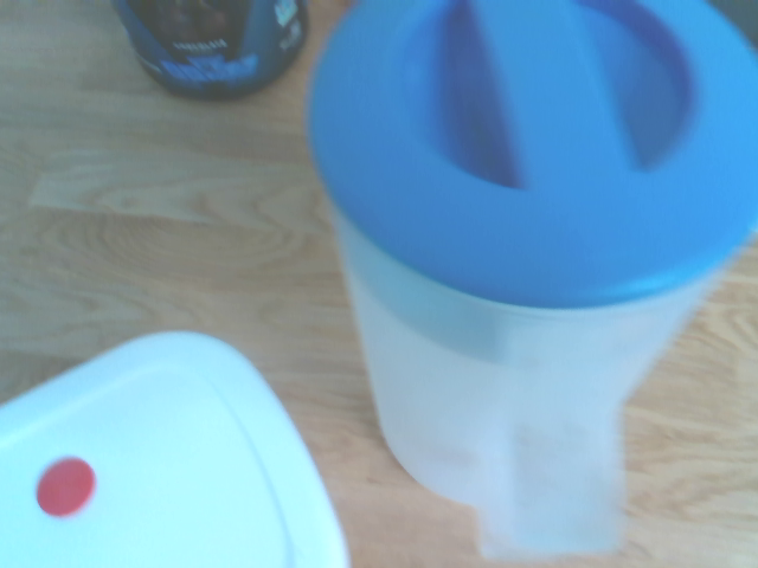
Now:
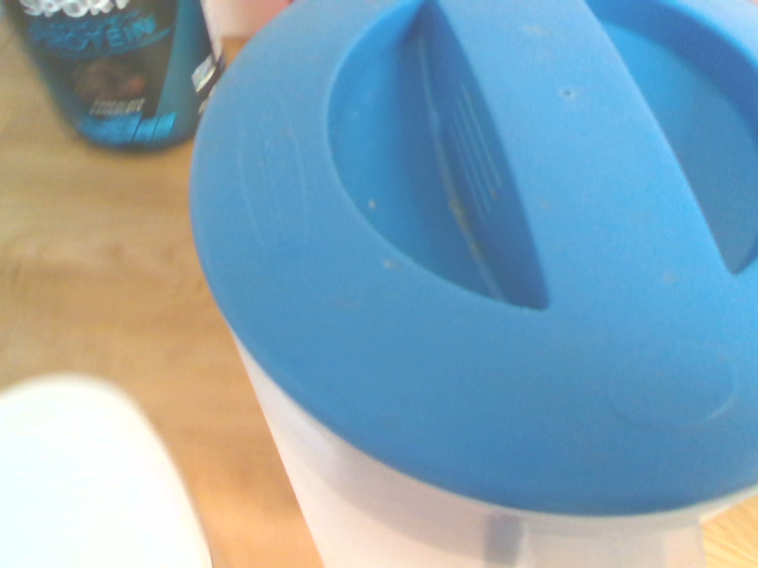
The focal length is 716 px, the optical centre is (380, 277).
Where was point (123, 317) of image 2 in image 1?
[212, 272]
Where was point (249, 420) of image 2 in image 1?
[345, 379]
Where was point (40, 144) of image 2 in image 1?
[119, 93]
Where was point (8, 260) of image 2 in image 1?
[93, 214]
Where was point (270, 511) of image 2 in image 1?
[372, 474]
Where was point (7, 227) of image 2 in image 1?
[90, 180]
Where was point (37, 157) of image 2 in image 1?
[116, 107]
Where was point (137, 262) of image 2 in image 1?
[223, 214]
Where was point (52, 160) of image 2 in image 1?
[132, 109]
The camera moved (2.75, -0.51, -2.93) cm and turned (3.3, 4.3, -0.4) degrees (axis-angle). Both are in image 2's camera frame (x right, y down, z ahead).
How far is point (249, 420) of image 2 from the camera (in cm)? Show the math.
In image 1: (345, 379)
Lens distortion: small
With the camera's turn undone = (345, 379) rotated by (-3.3, -4.3, 0.4) degrees = (289, 422)
Parallax in x = 289 - 249 = 40 px
Pixels from centre = 289 - 380 = -91 px
Depth = (focal length * move right - pixels from centre * move ahead) / parallax = (716 * 2.75 - (-91) * (-2.93)) / 40 = (1969 - 266.63) / 40 = 1702.37 / 40 = 42.6 cm
